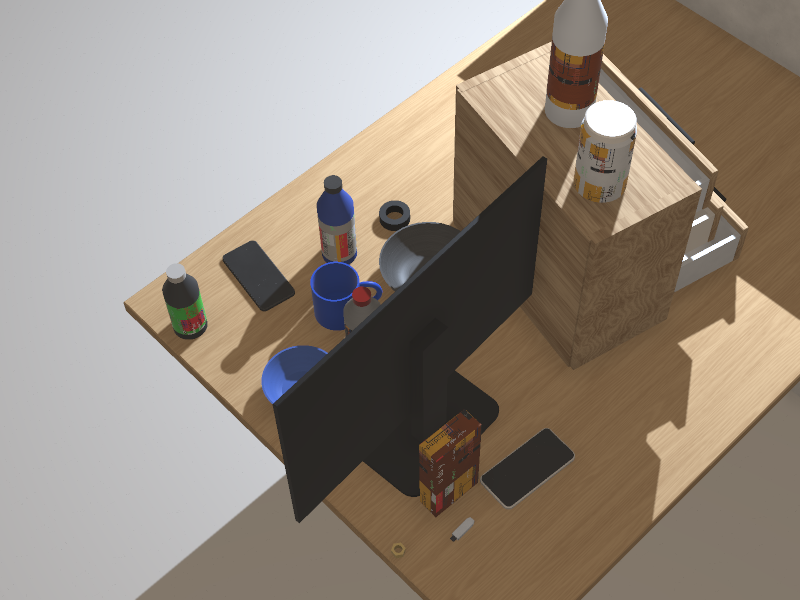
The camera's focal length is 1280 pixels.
Query: From this vantage point, how far off is the bottle located at (336, 222) in meters? No need to be exact.
Result: The bottle located at (336, 222) sits about 2.1 m away.
Query: Seen from the camera, which is farther off, the phone located at (258, 275) or the spot at (195, 165)?
Result: The spot at (195, 165) is the farther one.
Query: From the camera's viewpoint, is the spot at (277, 322) closer in than the spot at (610, 192)? Write 1 for yes and 0 for no.
Result: 0
